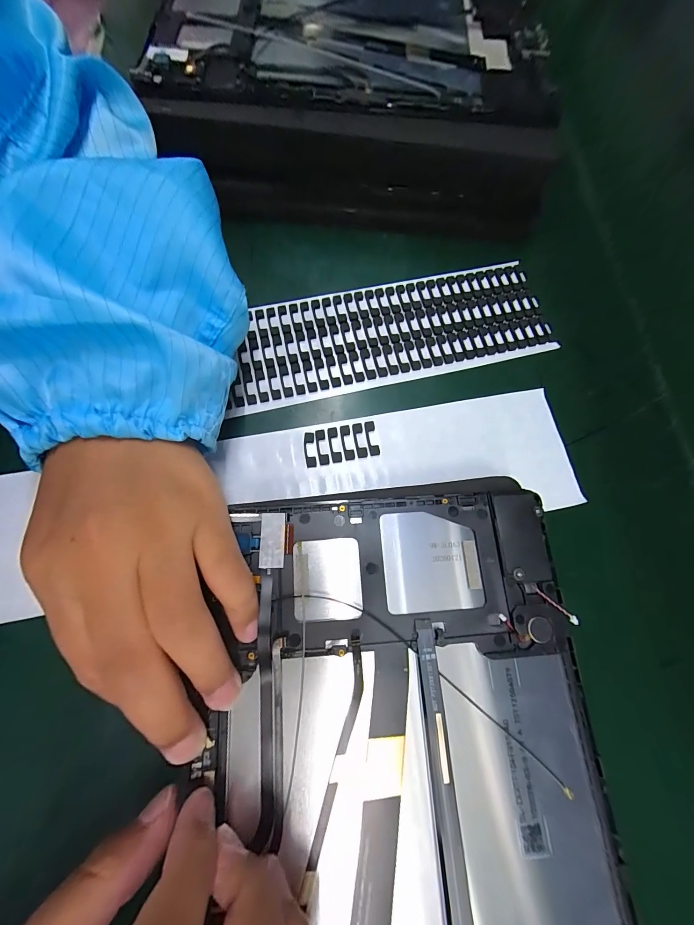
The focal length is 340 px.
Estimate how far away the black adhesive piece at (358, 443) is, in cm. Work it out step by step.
Endpoints: (356, 423), (363, 458)
Physical size ≈ 2.0 cm
Apparent size = √((363 - 356)² + (458 - 423)²) = 36 px
Distance from the camera = focal length × physical size / apparent size = 340 × 2.0 / 36 = 18.9 cm
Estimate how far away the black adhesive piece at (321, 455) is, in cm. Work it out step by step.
Endpoints: (318, 430), (325, 465)
Physical size ≈ 2.0 cm
Apparent size = √((325 - 318)² + (465 - 430)²) = 36 px
Distance from the camera = focal length × physical size / apparent size = 340 × 2.0 / 36 = 18.9 cm
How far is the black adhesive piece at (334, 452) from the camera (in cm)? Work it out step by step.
Endpoints: (331, 427), (337, 463)
Physical size ≈ 2.0 cm
Apparent size = √((337 - 331)² + (463 - 427)²) = 36 px
Distance from the camera = focal length × physical size / apparent size = 340 × 2.0 / 36 = 18.9 cm
